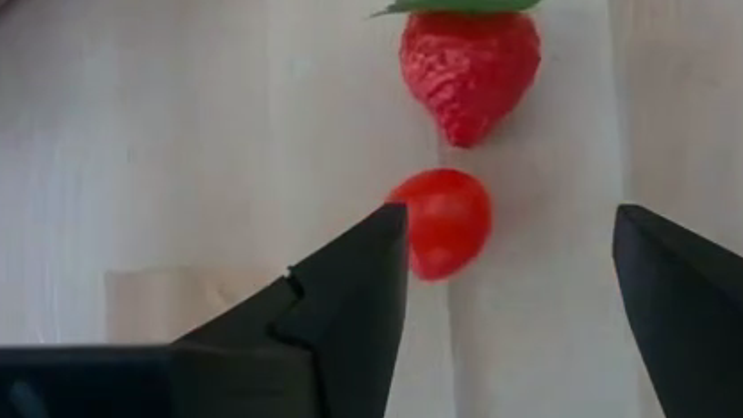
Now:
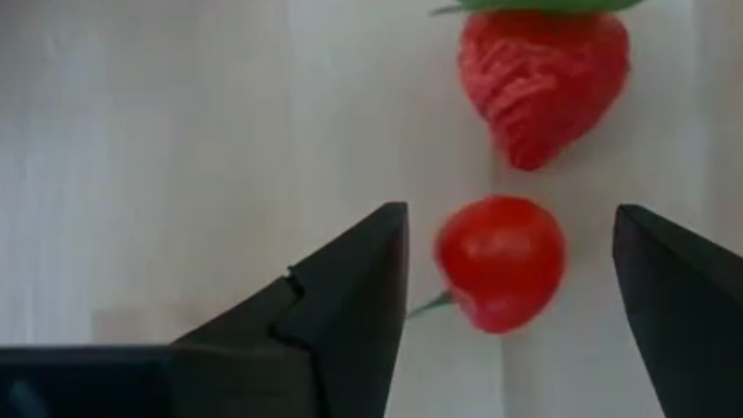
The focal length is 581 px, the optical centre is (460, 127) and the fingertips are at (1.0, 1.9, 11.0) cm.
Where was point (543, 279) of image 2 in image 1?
[475, 234]
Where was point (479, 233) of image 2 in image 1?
[419, 198]
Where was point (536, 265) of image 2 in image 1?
[468, 223]
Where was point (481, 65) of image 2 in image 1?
[411, 56]
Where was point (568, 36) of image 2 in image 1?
[482, 31]
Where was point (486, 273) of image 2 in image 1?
[425, 230]
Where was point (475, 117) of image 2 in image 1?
[413, 100]
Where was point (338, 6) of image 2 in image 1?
[304, 14]
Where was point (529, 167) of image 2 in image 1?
[461, 142]
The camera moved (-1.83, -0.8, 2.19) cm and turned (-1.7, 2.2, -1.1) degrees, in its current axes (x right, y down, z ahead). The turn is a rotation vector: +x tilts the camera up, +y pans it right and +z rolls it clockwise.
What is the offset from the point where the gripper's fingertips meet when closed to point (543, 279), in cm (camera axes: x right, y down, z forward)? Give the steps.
Match in image 1: (475, 234)
Lens distortion: small
Without the rotation = (475, 234) rotated by (1.7, -2.2, 1.1) degrees = (451, 216)
Parallax in x = 451 - 543 = -92 px
Pixels from centre = 451 - 460 = -9 px
Depth = (focal length * move right - pixels from centre * move ahead) / parallax = (581 * (-1.83) - (-9) * 2.19) / (-92) = (-1063.23 - (-19.71)) / (-92) = -1043.52 / (-92) = 11.3 cm
Right of the camera = (x - centre x) * depth / focal length = (543 - 460) * 11.3 / 581 = 1.6 cm
Down from the camera = (y - centre y) * depth / focal length = (279 - 127) * 11.3 / 581 = 3.0 cm
From the fingertips = (right, down, depth) - fingertips = (1.6, 3.0, 11.3) - (1.0, 1.9, 11.0) = (0.6, 1.1, 0.3) cm
Would the fingertips close on that exact spot? maybe
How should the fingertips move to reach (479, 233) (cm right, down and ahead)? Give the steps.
Match in image 1: (419, 198)
Lens distortion: small
Without the rotation = (419, 198) rotated by (1.7, -2.2, 1.1) degrees = (395, 180)
Parallax in x = 395 - 479 = -84 px
Pixels from centre = 395 - 460 = -65 px
Depth = (focal length * move right - pixels from centre * move ahead) / parallax = (581 * (-1.83) - (-65) * 2.19) / (-84) = (-1063.23 - (-142.35)) / (-84) = -920.88 / (-84) = 11.0 cm
Right of the camera = (x - centre x) * depth / focal length = (479 - 460) * 11.0 / 581 = 0.4 cm
Down from the camera = (y - centre y) * depth / focal length = (233 - 127) * 11.0 / 581 = 2.0 cm
From the fingertips = (right, down, depth) - fingertips = (0.4, 2.0, 11.0) - (1.0, 1.9, 11.0) = (-0.6, 0.1, 0.0) cm
Would the fingertips close on that exact spot? yes
